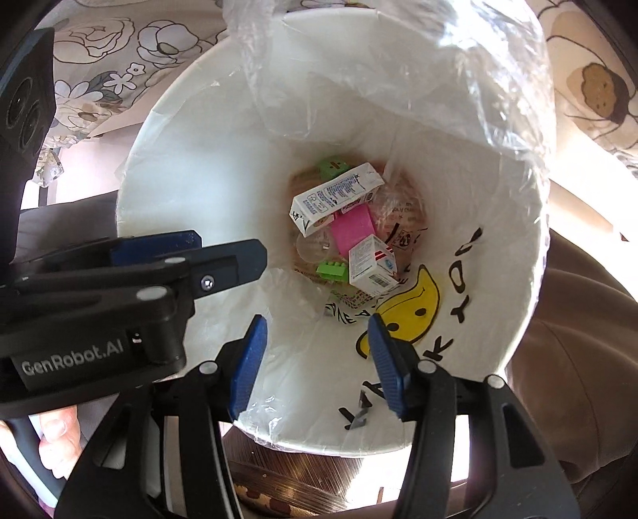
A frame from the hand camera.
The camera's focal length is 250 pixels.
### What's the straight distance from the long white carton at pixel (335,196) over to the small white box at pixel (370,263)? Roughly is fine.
Roughly 9 centimeters.

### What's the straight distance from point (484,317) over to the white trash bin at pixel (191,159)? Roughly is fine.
Roughly 22 centimeters.

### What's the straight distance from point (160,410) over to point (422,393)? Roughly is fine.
Roughly 9 centimeters.

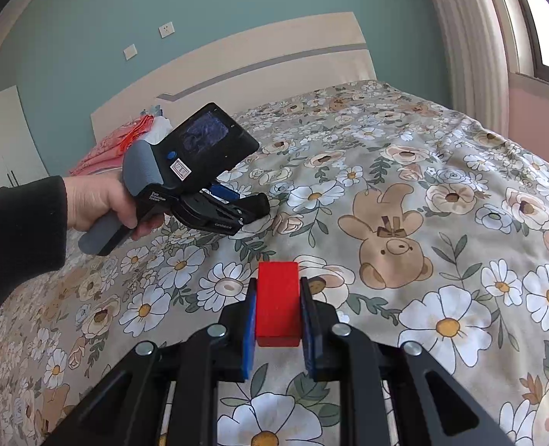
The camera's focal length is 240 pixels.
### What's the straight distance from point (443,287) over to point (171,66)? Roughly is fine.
Roughly 150 centimeters.

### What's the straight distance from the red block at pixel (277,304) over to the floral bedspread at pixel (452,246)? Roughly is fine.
Roughly 19 centimeters.

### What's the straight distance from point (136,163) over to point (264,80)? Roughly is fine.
Roughly 114 centimeters.

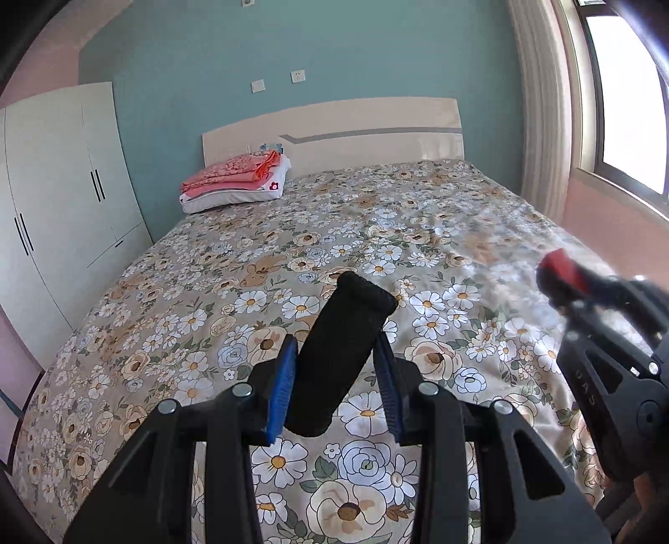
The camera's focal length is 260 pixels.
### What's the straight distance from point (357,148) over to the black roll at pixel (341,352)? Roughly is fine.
Roughly 161 centimeters.

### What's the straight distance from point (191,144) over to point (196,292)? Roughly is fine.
Roughly 154 centimeters.

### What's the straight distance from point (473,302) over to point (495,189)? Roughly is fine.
Roughly 88 centimeters.

